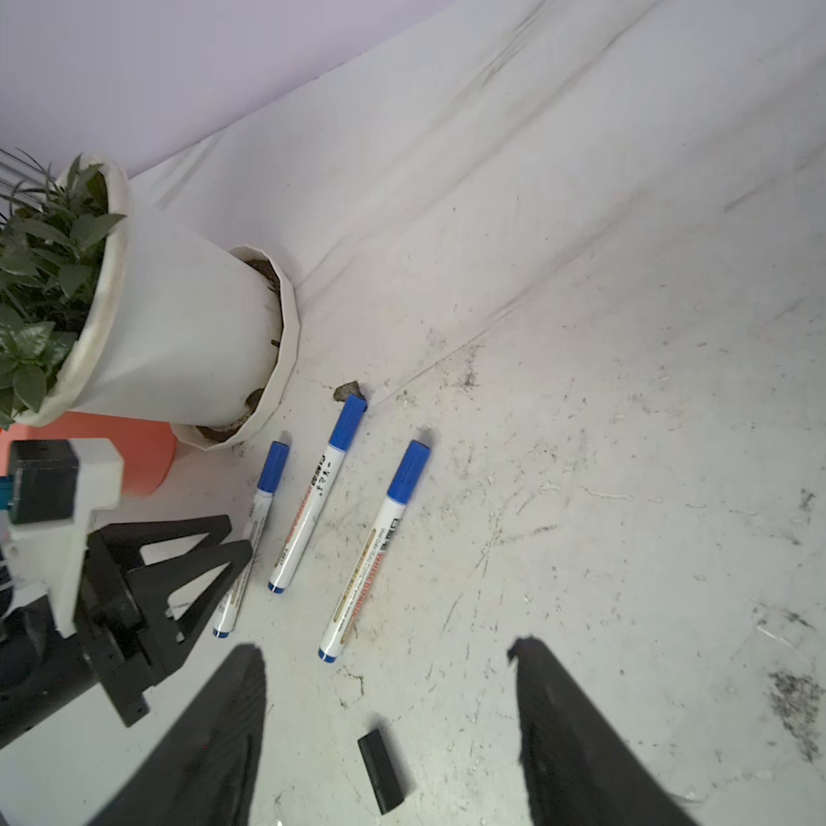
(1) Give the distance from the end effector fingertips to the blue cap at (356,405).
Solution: Roughly 21.6 cm
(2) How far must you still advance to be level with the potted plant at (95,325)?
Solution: Roughly 17.3 cm
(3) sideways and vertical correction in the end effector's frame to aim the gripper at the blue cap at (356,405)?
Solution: Left by 1.9 cm and down by 4.9 cm
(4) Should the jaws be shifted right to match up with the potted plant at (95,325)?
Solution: No
